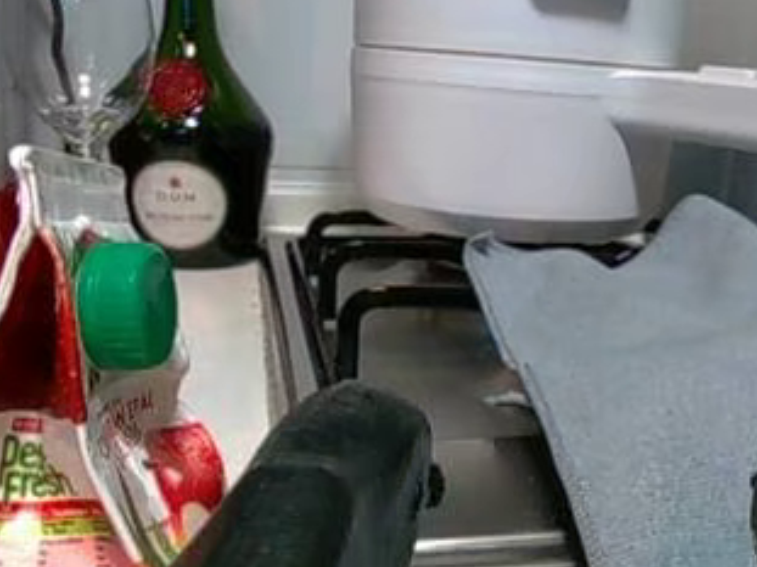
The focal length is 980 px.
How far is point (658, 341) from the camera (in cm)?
33.3
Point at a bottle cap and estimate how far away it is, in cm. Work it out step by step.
Location: (127, 298)
Endpoints: (126, 244), (126, 368)
Size in pixels = 368 - 244 = 124 px
Real size ≈ 2.6 cm
Depth = focal length × real size / size in pixels = 980 × 2.6 / 124 = 20.5 cm
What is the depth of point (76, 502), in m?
0.204
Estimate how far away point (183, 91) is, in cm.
58.3
